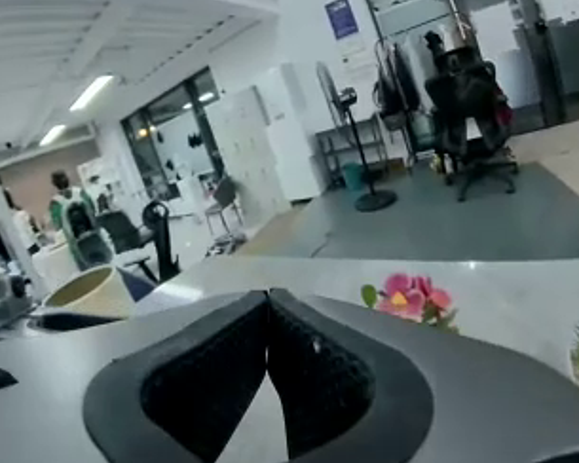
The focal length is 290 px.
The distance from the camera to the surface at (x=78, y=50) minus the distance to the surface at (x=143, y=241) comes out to -125 centimetres.
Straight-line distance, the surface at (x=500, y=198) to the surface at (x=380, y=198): 107 centimetres.
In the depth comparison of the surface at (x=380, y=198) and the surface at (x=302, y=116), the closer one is the surface at (x=380, y=198).
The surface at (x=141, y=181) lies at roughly 513 centimetres from the camera.
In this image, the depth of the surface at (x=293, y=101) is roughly 323 centimetres.
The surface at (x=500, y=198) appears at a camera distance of 194 centimetres.
